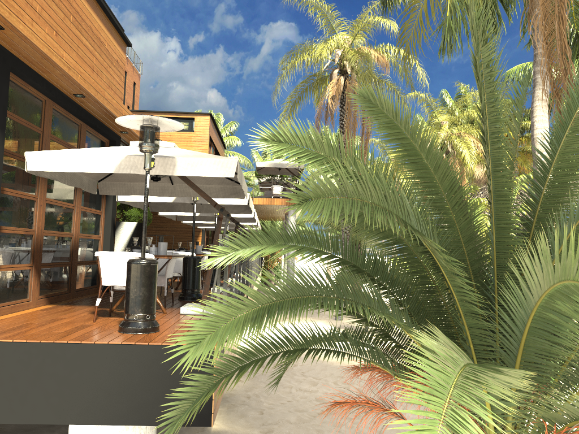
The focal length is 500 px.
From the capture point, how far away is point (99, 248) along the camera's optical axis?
360 inches

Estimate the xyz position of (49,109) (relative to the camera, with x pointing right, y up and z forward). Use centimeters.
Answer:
(-331, 134, 691)

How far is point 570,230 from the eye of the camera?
336cm

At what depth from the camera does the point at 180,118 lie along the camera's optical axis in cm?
2318

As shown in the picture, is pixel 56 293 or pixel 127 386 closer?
pixel 127 386

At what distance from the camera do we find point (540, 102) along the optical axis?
10726 millimetres

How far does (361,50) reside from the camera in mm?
18728

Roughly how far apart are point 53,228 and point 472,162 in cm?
1591

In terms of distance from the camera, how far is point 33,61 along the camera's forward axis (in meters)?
5.88

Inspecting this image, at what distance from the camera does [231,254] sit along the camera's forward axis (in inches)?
184

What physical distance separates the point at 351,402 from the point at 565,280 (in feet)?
7.85

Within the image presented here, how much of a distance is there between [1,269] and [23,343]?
1812 millimetres

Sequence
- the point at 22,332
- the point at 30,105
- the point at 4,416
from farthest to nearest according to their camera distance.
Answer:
the point at 30,105 → the point at 22,332 → the point at 4,416

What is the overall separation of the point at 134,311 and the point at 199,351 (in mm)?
2136

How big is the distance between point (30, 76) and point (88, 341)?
352cm

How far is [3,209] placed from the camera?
19.1 ft

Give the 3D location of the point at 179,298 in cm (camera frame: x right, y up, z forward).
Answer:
(-181, -150, 823)

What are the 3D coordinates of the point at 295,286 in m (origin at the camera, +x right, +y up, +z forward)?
(0.04, -0.54, 3.46)

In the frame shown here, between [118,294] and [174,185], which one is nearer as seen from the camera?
[174,185]

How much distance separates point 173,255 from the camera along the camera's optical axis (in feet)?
20.9

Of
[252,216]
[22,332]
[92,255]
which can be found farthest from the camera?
[252,216]

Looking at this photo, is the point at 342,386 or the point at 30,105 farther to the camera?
the point at 342,386

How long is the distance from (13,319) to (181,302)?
2.71 m
